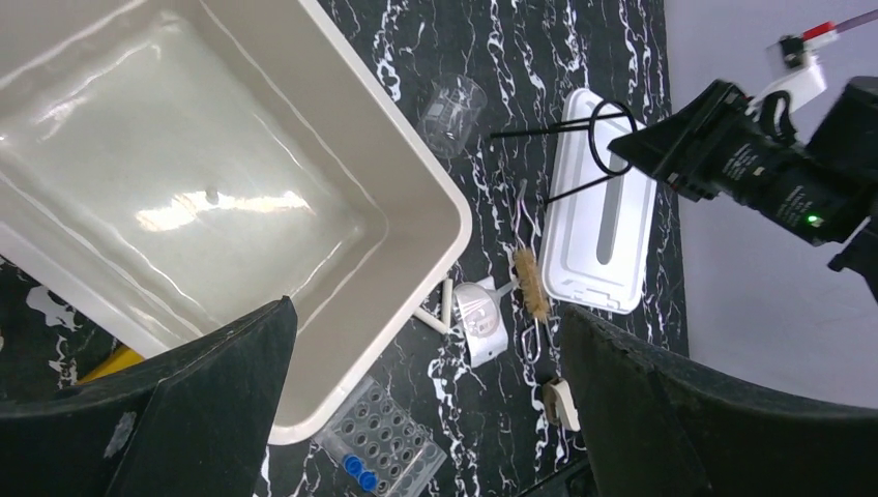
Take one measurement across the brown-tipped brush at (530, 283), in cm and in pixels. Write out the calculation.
Physical size ≈ 9.9 cm
Opposite edges: (519, 248), (543, 322)
Apparent size = √((543 - 519)² + (322 - 248)²) = 78 px
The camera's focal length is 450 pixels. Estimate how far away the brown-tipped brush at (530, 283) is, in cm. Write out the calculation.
Depth = focal length × physical size / apparent size = 450 × 9.9 / 78 = 57.1 cm
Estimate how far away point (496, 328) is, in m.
0.536
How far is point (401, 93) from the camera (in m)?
0.472
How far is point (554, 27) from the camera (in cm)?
59.3
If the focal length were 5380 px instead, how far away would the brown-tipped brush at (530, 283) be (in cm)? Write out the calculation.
Depth = focal length × physical size / apparent size = 5380 × 9.9 / 78 = 682.8 cm
